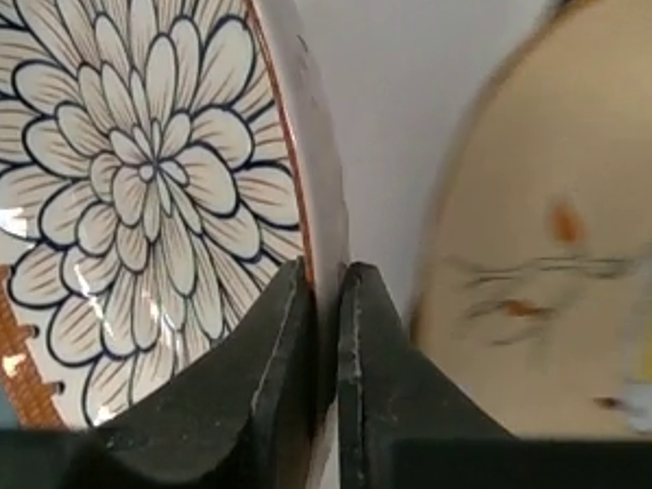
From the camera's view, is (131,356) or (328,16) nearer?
(131,356)

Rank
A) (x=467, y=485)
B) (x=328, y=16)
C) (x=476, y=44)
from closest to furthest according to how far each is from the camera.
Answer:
(x=467, y=485), (x=328, y=16), (x=476, y=44)

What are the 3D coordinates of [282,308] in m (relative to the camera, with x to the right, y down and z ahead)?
(-0.006, 0.009, 0.121)

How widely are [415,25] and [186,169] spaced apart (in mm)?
163

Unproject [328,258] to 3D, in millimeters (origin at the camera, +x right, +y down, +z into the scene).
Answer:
(0, 2, 135)

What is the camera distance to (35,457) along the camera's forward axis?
0.129 ft

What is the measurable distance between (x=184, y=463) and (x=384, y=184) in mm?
277

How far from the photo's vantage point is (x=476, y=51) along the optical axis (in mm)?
361

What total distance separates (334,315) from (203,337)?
0.087 m

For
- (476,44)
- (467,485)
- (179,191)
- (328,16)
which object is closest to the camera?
(467,485)

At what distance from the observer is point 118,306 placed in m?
0.238

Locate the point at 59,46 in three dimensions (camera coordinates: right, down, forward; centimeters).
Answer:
(-7.2, -5.3, 23.0)

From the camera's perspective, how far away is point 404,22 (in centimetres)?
33.2

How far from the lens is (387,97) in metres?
0.333

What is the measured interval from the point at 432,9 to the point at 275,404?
0.897 ft

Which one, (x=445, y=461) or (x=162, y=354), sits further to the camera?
(x=162, y=354)

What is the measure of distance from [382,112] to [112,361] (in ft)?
0.492

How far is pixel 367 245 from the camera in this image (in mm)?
339

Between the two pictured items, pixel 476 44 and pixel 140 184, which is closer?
pixel 140 184

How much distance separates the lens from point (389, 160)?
33.8 centimetres

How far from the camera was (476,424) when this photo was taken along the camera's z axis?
8.3cm

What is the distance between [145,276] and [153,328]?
1.4 centimetres

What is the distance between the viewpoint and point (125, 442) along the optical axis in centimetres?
7.5
